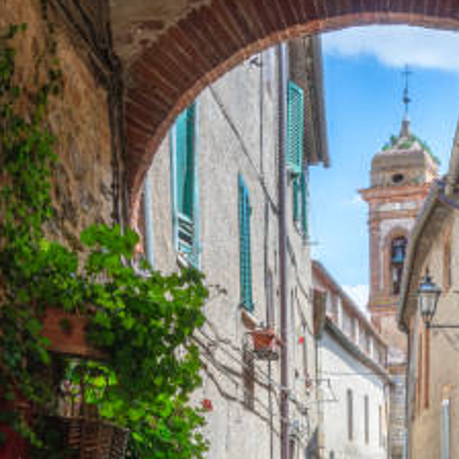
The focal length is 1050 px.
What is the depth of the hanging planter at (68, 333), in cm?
377.7
